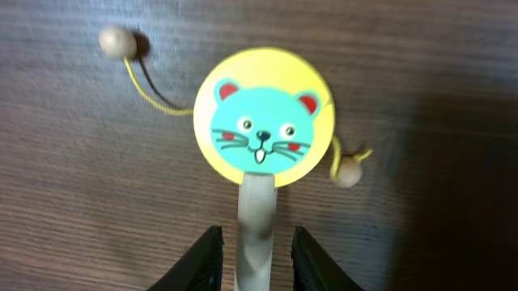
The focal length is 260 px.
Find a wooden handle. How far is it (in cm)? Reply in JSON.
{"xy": [257, 206], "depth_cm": 9.8}
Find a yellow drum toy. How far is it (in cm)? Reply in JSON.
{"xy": [263, 117], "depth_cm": 9.5}
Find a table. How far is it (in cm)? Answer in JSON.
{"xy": [73, 178], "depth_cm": 11.4}
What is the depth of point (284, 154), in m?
0.098
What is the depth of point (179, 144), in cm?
10.8
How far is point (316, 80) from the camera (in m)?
0.093
